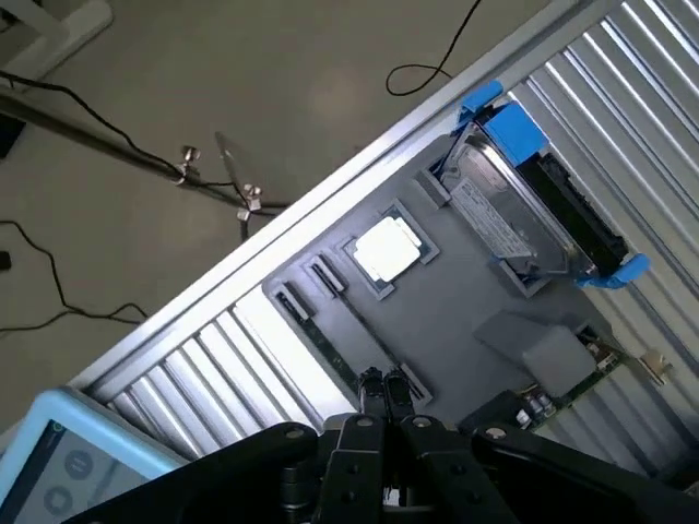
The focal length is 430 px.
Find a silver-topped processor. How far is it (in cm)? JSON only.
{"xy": [388, 250], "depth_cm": 34.4}
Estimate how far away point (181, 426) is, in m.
0.371
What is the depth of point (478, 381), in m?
0.349
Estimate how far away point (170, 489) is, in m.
0.080
